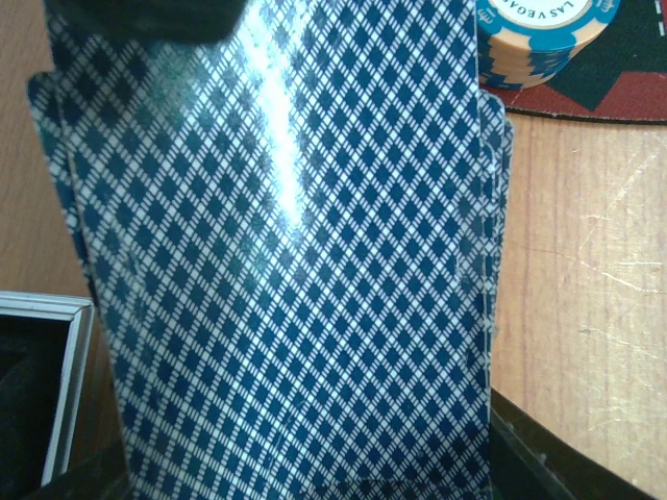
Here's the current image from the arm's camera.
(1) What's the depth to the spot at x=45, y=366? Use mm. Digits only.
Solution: 79
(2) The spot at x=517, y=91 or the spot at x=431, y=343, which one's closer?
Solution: spot at x=431, y=343
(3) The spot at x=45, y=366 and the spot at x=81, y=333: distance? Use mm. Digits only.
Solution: 9
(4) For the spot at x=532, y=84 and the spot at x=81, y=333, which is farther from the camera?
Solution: spot at x=532, y=84
